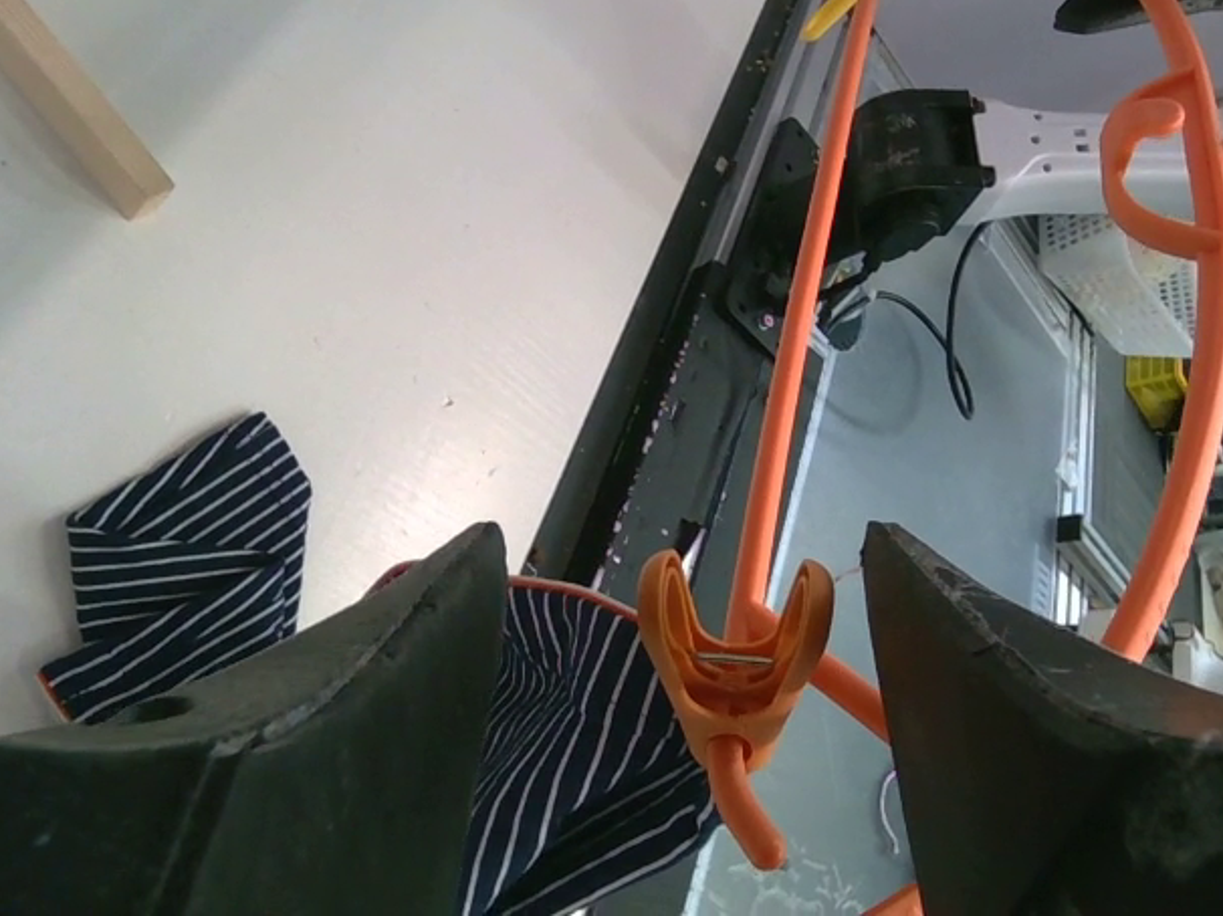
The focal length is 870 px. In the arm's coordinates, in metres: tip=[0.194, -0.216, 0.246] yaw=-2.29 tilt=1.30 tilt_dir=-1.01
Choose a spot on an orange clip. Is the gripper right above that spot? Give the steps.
Orange clip: at (735, 684)
Spot straight below the gripper: (221, 623)
Gap right in the image ≈ 0.015 m
Gap up in the image ≈ -0.025 m
Image right, in the arm's axes = (cos(yaw), sin(yaw)) = (cos(-2.29), sin(-2.29)) = (-0.659, -0.752)
Image up, in the arm's axes = (-sin(yaw), cos(yaw)) = (0.752, -0.659)
Move = gap right × image right + gap up × image up = 0.015 × (-0.659, -0.752) + (-0.025) × (0.752, -0.659) = (-0.029, 0.005) m
Target = tip + move = (0.194, -0.216) + (-0.029, 0.005) = (0.165, -0.211) m
Distance to move = √((-0.029)² + 0.005²) = 0.029 m
Lined up (within 0.02 m)? 0.029 ≥ 0.02, so no
